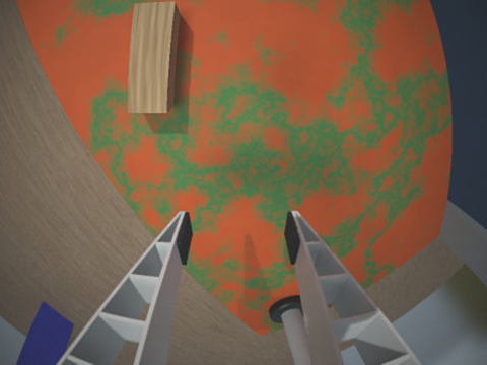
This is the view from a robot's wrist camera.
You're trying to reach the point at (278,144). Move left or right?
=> Right.
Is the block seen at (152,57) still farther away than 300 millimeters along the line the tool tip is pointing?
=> No.
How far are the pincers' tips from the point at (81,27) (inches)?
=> Approx. 10.7 inches.
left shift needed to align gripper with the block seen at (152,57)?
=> Yes.
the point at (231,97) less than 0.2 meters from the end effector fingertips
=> Yes.
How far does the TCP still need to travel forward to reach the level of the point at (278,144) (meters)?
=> Approx. 0.152 meters.
